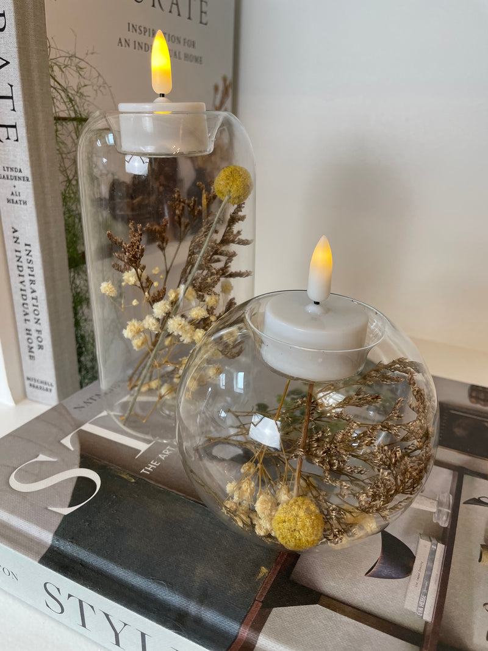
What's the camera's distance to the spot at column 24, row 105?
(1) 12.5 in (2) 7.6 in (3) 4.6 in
(1)

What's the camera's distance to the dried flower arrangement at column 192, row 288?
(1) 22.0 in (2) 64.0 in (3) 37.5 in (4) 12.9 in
(4)

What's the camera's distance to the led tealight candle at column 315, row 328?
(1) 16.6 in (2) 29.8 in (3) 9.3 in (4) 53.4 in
(3)

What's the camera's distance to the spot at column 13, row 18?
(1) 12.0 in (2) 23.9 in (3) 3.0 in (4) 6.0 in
(1)

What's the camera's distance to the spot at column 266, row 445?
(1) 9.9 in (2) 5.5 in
(1)

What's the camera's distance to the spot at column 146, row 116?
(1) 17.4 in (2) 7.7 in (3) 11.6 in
(3)

